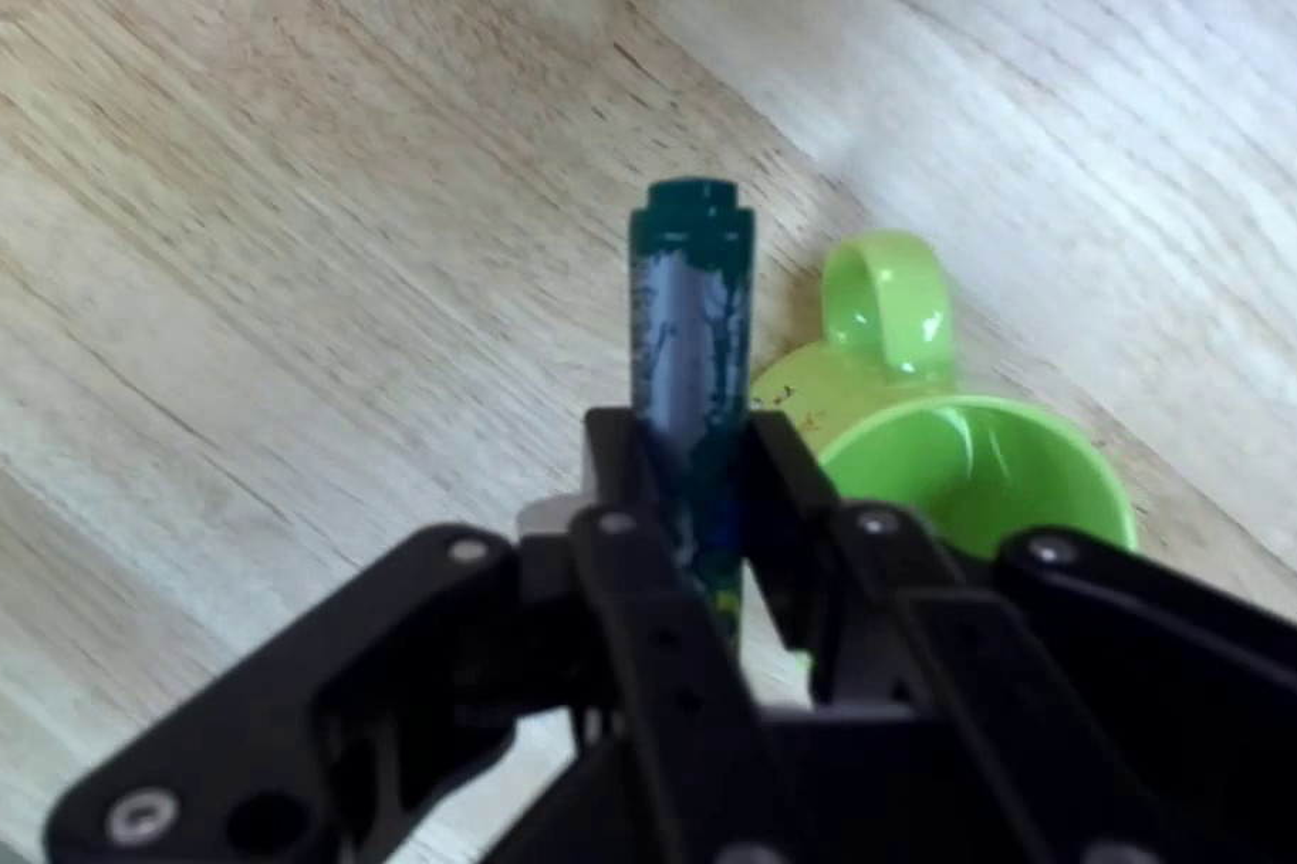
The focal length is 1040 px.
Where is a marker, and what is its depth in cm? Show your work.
Position in the image: (693, 294)
Opposite edges: (632, 407), (747, 407)
Size in the image = 747 - 632 = 115 px
Real size: about 1.7 cm
Distance = focal length * real size / size in the image = 1040 * 1.7 / 115 = 15.4 cm
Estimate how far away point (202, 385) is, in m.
0.353
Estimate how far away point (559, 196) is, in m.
0.332
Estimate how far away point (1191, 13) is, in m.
0.310
